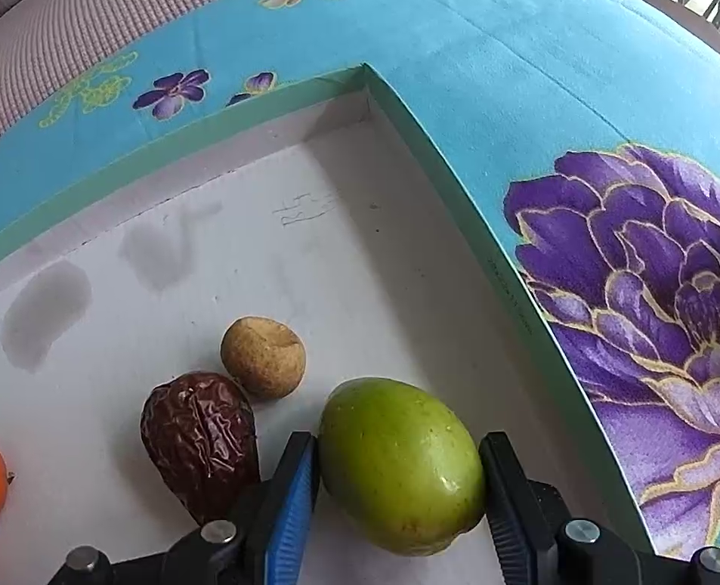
Query: Taking pixel column 171, row 174 as the reference, how far behind it is pixel column 108, row 147 in depth, in inches?
Result: Close to 1.5 inches.
Query: Taking pixel column 684, row 437 as the reference, how far behind it is pixel column 242, row 82 in depth, in inches?
Result: Close to 4.2 inches.
Query: Taking pixel column 415, row 311 as the reference, how far behind it is pixel column 83, row 288 in depth, in inches?
Result: Close to 1.0 inches.
